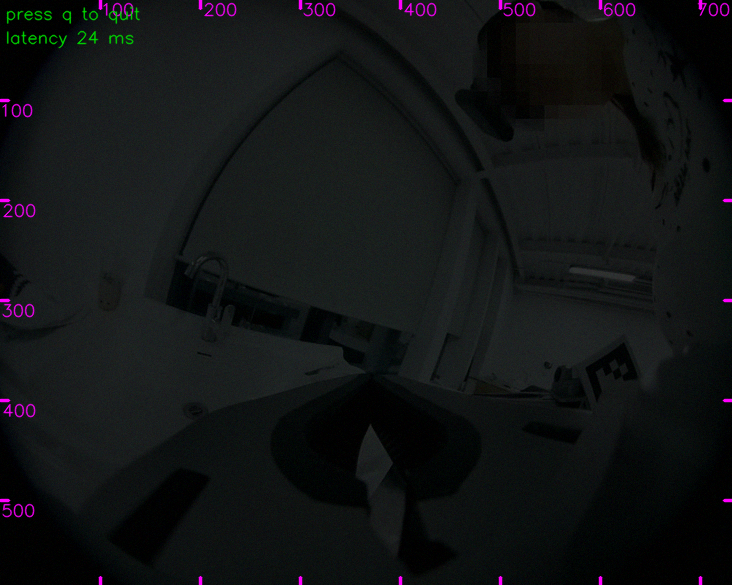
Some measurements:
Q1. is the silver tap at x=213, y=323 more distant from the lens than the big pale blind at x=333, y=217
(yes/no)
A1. no

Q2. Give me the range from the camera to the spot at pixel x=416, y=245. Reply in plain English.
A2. The camera sees the spot at pixel x=416, y=245 at a depth of 123.4cm.

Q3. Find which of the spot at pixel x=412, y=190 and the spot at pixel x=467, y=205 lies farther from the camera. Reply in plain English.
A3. Looking at the spot at pixel x=412, y=190 and the spot at pixel x=467, y=205, the one further back is the spot at pixel x=467, y=205.

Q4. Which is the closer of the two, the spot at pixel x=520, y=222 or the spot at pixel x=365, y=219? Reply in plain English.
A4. In this photo, of the spot at pixel x=520, y=222 and the spot at pixel x=365, y=219, the one closer to the camera is the spot at pixel x=365, y=219.

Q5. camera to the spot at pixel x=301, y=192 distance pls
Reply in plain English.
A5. The spot at pixel x=301, y=192 is at a depth of 71.2cm.

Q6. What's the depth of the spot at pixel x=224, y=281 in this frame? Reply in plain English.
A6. The depth of the spot at pixel x=224, y=281 is 40.3cm.

